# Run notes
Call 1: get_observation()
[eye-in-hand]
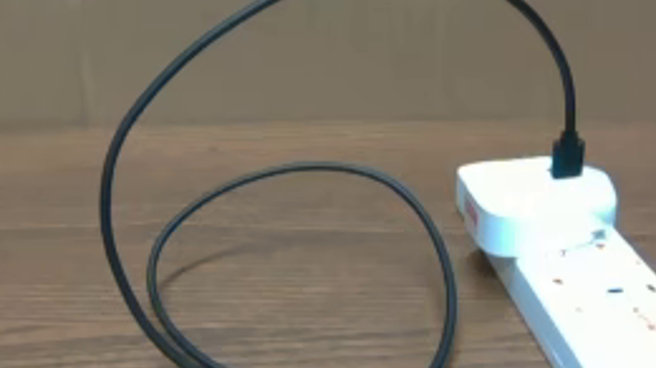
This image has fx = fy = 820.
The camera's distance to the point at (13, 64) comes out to 609 mm.
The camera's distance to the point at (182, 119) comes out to 633 mm.
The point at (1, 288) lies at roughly 435 mm from the camera.
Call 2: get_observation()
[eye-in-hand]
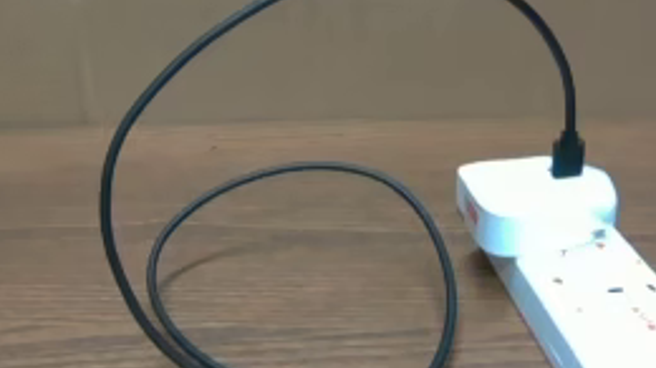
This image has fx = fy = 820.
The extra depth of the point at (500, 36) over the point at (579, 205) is 192 mm.
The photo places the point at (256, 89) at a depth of 622 mm.
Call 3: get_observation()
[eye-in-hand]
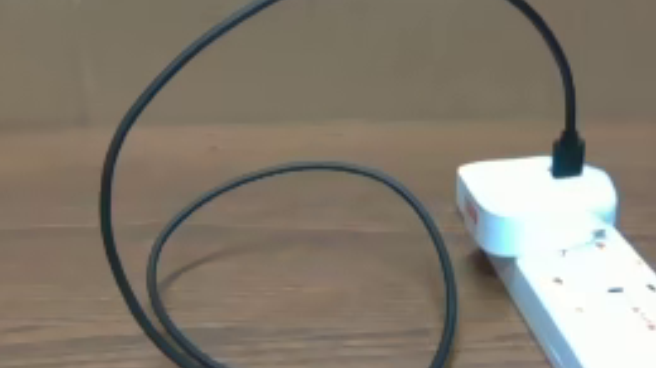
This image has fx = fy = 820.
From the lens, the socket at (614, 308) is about 386 mm away.
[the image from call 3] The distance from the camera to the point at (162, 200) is 523 mm.
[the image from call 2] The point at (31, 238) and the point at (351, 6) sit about 278 mm from each other.
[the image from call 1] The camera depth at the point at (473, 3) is 596 mm.
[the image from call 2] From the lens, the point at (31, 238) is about 481 mm away.
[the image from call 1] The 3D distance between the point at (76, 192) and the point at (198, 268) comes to 127 mm.
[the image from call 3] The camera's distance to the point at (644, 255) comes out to 472 mm.
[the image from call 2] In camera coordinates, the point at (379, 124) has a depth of 626 mm.
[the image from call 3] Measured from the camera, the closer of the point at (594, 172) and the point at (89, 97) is the point at (594, 172).
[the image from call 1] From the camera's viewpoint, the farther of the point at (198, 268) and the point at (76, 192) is the point at (76, 192).
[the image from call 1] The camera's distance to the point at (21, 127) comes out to 628 mm.
